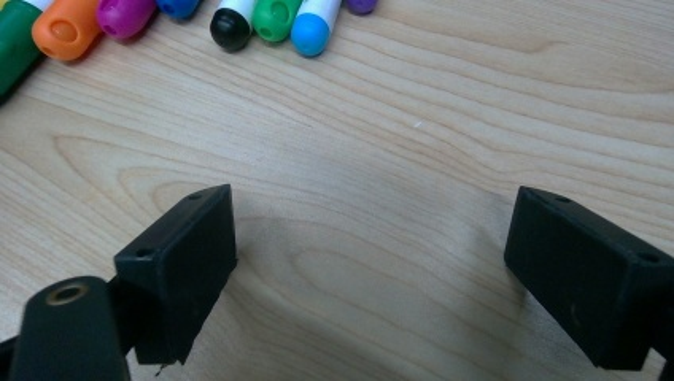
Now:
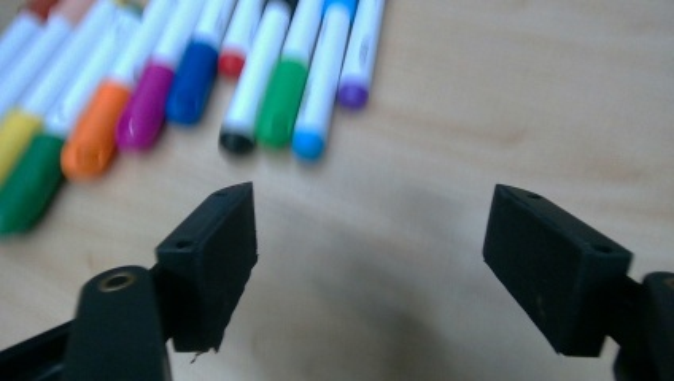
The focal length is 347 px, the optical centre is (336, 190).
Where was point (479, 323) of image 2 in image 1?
[494, 223]
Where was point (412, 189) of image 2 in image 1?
[424, 87]
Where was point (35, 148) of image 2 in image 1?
[7, 11]
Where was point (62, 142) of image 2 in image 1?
[40, 9]
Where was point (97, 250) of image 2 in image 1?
[69, 129]
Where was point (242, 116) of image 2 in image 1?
[237, 2]
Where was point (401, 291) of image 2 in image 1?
[406, 186]
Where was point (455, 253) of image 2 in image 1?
[469, 152]
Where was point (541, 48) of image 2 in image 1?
out of view
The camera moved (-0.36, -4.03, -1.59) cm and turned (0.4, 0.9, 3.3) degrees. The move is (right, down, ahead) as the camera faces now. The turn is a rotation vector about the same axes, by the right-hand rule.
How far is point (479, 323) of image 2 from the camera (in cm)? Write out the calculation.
Match in image 1: (494, 223)
Lens distortion: small
Corrected for the turn = (494, 223) rotated by (-0.4, -0.9, -3.3) degrees = (489, 216)
Parallax in y = 216 − 323 = -107 px
Pixels from centre = 216 − 190 = 26 px
Depth = (focal length × move down − pixels from centre × move ahead) / parallax = (347 × (-4.03) − 26 × (-1.59)) / (-107) = (-1398.41 − (-41.34)) / (-107) = -1357.07 / (-107) = 12.7 cm
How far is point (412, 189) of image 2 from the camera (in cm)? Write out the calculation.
Match in image 1: (424, 87)
Lens distortion: small
Corrected for the turn = (424, 87) rotated by (-0.4, -0.9, -3.3) degrees = (412, 85)
Parallax in y = 85 − 189 = -104 px
Pixels from centre = 85 − 190 = -105 px
Depth = (focal length × move down − pixels from centre × move ahead) / parallax = (347 × (-4.03) − (-105) × (-1.59)) / (-104) = (-1398.41 − 166.95) / (-104) = -1565.36 / (-104) = 15.1 cm
